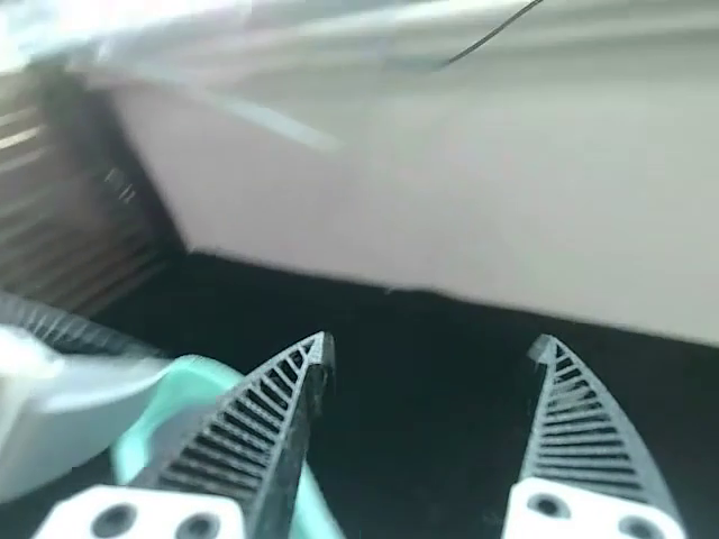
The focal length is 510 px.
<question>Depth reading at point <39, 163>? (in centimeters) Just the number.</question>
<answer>54.3</answer>
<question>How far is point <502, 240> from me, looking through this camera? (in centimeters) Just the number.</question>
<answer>43.0</answer>
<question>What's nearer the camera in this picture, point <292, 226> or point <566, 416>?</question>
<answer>point <566, 416></answer>
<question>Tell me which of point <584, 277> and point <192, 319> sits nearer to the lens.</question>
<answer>point <584, 277></answer>
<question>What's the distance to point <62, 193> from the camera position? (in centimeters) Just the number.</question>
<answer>57.0</answer>
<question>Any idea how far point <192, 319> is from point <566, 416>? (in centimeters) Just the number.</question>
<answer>55.1</answer>
